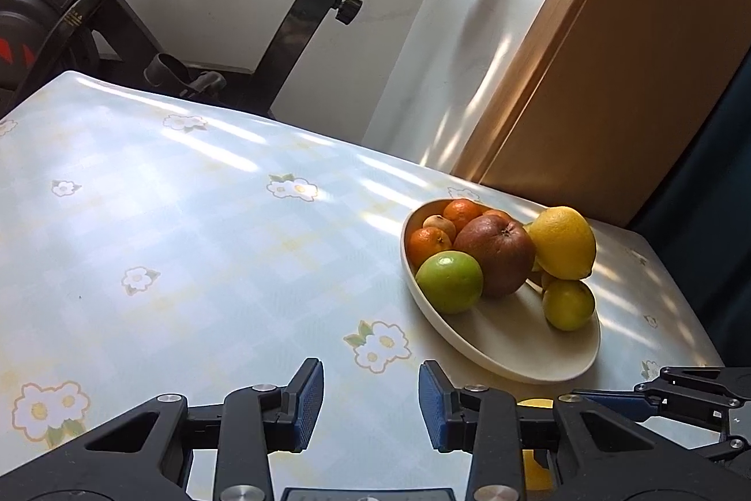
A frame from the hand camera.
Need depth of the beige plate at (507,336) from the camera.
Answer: 32.8 centimetres
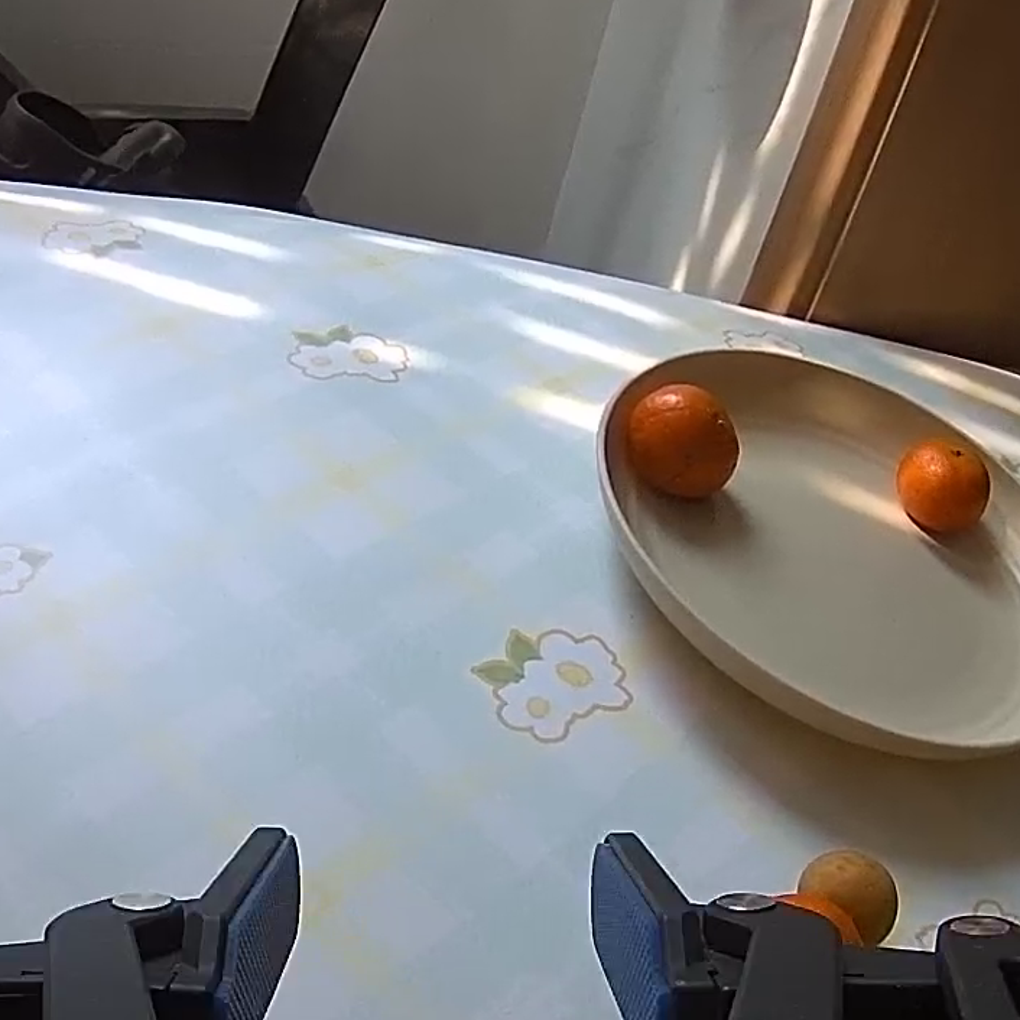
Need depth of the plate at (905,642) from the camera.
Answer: 34.6 centimetres
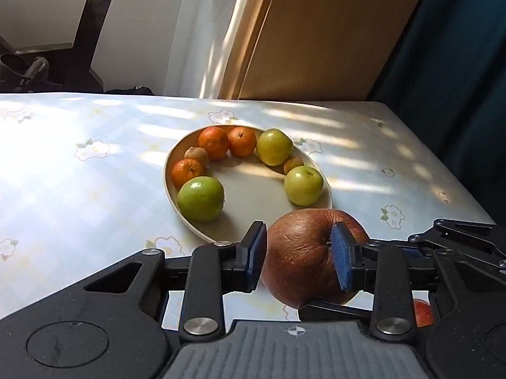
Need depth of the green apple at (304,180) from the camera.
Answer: 37.7 centimetres
